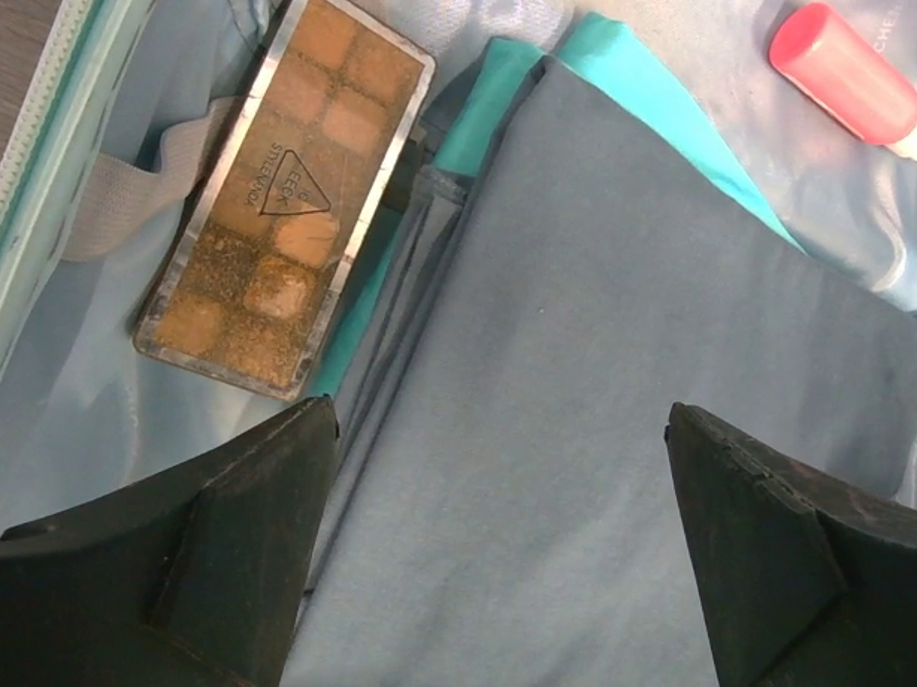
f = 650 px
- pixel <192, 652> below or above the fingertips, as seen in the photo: Below.
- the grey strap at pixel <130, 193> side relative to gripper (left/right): Left.
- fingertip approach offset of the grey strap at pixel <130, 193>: 2.8 centimeters.
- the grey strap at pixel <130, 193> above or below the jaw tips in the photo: Above.
